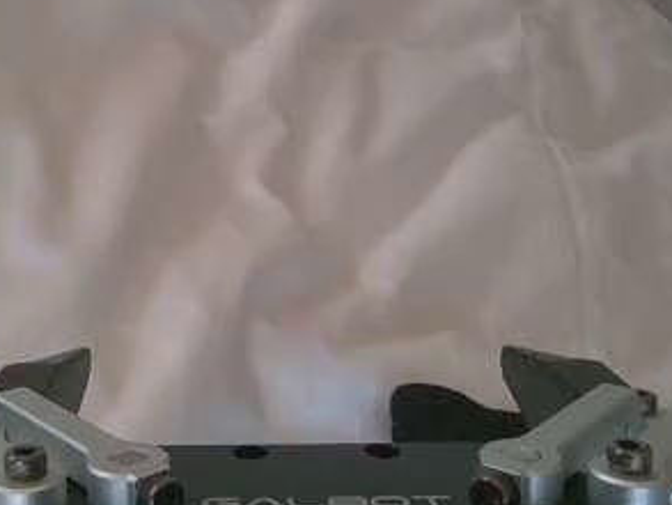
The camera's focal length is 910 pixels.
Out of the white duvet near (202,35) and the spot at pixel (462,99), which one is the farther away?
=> The spot at pixel (462,99)
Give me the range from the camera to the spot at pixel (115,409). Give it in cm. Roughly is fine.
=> 25 cm
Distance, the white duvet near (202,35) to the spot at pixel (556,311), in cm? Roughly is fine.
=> 22 cm
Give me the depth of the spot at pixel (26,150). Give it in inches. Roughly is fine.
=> 12 in
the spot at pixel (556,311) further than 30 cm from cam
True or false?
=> True
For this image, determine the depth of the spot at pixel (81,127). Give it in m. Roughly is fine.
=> 0.34 m
